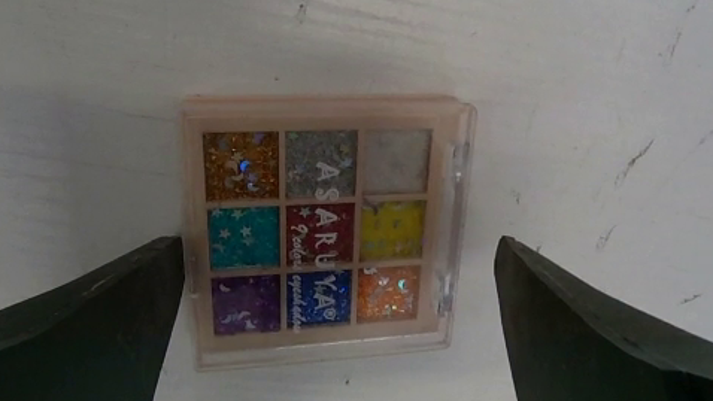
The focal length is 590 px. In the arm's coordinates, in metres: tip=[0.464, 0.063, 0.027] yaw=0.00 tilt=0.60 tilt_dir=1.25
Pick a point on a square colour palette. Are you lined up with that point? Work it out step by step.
Square colour palette: pixel (318, 231)
Spot straight below the gripper: (335, 246)
Error right in the picture ~ -0.004 m
Error up in the picture ~ 0.004 m
Picture right, in the arm's axes = (cos(yaw), sin(yaw)) = (cos(0.00), sin(0.00)) = (1.000, 0.000)
Picture up, in the arm's axes = (-sin(yaw), cos(yaw)) = (0.000, 1.000)
Move = error right * picture right + error up * picture up = -0.004 * (1.000, 0.000) + 0.004 * (0.000, 1.000) = (-0.004, 0.004) m
Target = tip + move = (0.464, 0.063) + (-0.004, 0.004) = (0.460, 0.067) m
Length of the move = sqrt((-0.004)**2 + 0.004**2) = 0.006 m
Lined up (within 0.02 m)? 0.006 < 0.02, so yes
